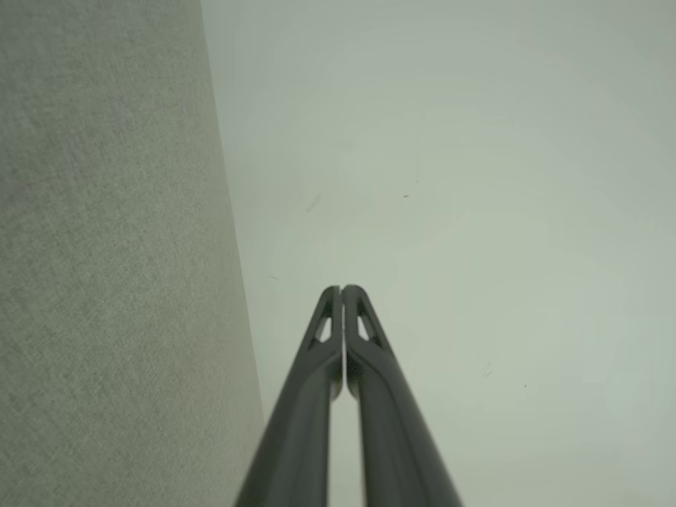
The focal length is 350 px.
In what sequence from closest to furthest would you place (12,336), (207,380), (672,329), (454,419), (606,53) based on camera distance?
1. (12,336)
2. (207,380)
3. (606,53)
4. (672,329)
5. (454,419)

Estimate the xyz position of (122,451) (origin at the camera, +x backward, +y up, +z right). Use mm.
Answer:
(-185, -108, -117)

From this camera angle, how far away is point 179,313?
0.24 m

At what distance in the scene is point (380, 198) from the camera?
23.43 inches

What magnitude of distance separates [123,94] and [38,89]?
0.06m

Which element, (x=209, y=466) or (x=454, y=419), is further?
(x=454, y=419)

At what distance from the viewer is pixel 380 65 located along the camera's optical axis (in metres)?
0.49

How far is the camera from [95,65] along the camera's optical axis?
0.16 metres

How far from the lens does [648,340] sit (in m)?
0.66

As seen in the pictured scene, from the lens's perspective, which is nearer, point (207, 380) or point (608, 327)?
point (207, 380)

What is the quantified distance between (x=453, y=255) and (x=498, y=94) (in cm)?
26.9

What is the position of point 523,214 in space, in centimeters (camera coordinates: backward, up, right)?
(-57.8, 6.6, 30.8)

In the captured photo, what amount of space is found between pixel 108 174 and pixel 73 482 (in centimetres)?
14.6

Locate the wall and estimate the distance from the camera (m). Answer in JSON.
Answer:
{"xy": [517, 210], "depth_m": 0.577}

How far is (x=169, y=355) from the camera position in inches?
9.03

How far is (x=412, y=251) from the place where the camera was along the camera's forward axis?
63.8 cm

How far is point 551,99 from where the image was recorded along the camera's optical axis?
49.9 cm

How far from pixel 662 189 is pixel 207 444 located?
716 millimetres
